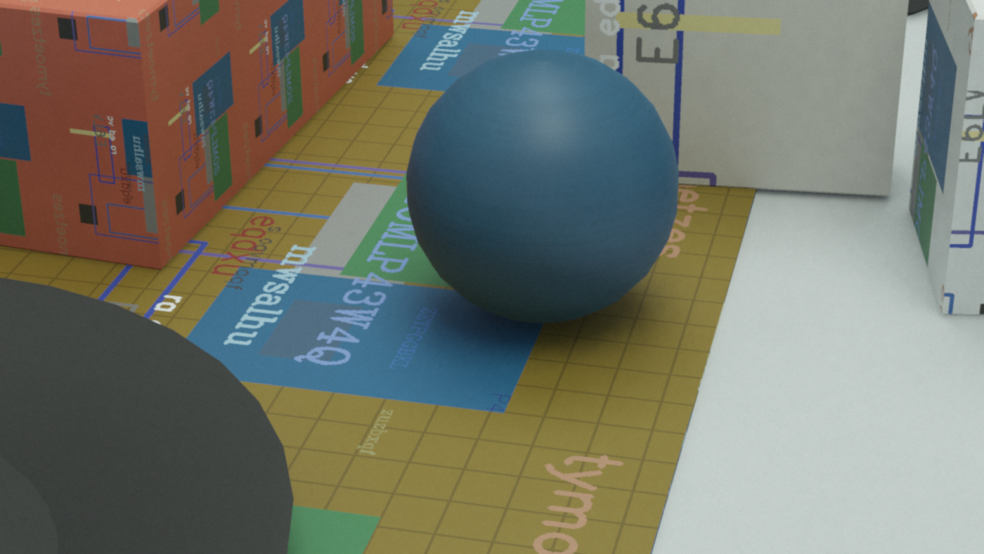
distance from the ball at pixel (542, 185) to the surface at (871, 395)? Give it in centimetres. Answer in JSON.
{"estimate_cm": 9}

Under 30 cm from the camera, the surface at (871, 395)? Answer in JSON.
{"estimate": false}

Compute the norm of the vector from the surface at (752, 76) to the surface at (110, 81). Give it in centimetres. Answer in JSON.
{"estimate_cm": 17}

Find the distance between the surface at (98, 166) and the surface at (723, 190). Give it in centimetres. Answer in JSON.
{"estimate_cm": 17}

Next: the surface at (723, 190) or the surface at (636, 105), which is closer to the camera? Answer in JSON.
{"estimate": "surface at (636, 105)"}

